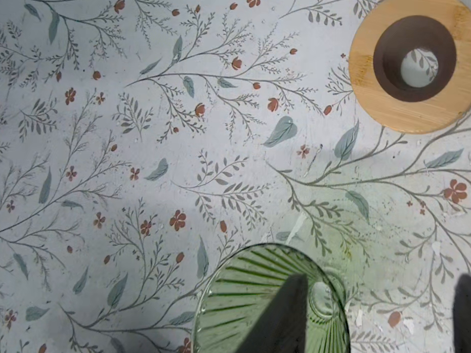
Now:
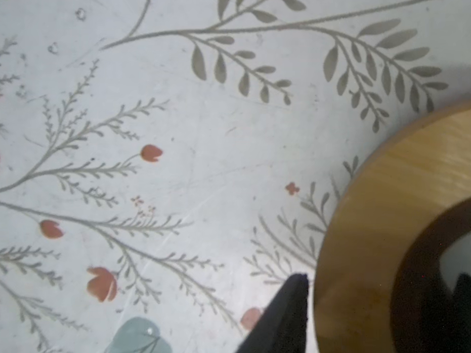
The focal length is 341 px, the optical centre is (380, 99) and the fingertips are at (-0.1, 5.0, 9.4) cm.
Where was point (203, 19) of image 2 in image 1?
[312, 2]
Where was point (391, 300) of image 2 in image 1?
[371, 58]
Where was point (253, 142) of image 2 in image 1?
[328, 41]
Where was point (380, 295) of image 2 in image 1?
[369, 57]
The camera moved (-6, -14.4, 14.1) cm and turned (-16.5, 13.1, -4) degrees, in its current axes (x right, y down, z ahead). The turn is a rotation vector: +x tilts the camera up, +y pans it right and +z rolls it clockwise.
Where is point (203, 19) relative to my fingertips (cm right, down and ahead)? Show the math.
In image 1: (312, 2)
Lens distortion: small, but non-square pixels can throw off triangulation
Estimated depth ≈ 10.8 cm
Right of the camera = (x − centre x) × depth ÷ focal length = (203 − 380) × 10.8 ÷ 341 = -5.6 cm
Down from the camera = (y − centre y) × depth ÷ focal length = (19 − 99) × 10.8 ÷ 341 = -2.5 cm
Offset = (right, down, depth) − fingertips = (-5.6, -2.5, 10.8) − (-0.1, 5.0, 9.4) = (-5.5, -7.5, 1.4) cm
Between the fingers? no
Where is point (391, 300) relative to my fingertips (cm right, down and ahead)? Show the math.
In image 1: (371, 58)
Lens distortion: small
With the camera's turn undone = (371, 58) rotated by (16.5, -13.1, 4) degrees = (293, -56)
Shift in y = -56 − 300 = -356 px
Pixels from centre = -56 − 99 = -155 px
Depth = (focal length × move down − pixels from centre × move ahead) ÷ shift = (341 × (-14.4) − (-155) × 14.1) ÷ (-356) = (-4910.4 − (-2185.5)) ÷ (-356) = -2724.9 ÷ (-356) = 7.7 cm
Right of the camera ≈ 0.2 cm
Down from the camera ≈ 4.2 cm
Offset = (right, down, depth) − fingertips = (0.2, 4.2, 7.7) − (-0.1, 5.0, 9.4) = (0.3, -0.8, -1.7) cm
Between the fingers? maybe
